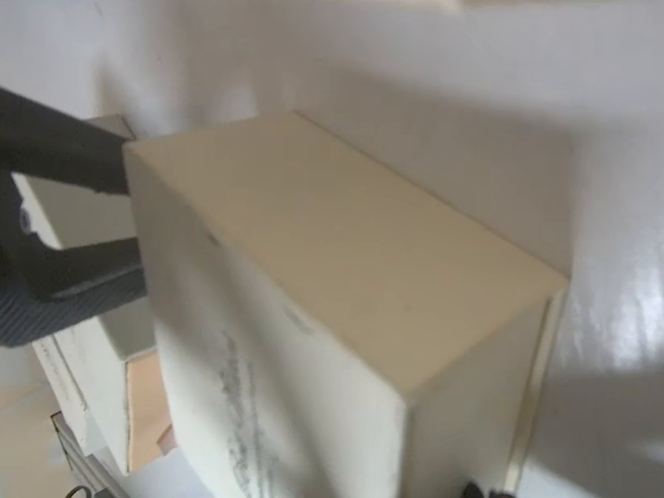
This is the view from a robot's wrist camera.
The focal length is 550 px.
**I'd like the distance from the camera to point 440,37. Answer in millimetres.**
84 mm

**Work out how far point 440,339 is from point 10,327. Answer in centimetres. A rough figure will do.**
14 cm

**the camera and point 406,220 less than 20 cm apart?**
yes

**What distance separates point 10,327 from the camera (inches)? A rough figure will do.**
7 in

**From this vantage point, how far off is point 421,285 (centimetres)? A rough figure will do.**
8 cm

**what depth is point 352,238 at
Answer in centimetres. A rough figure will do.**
9 cm

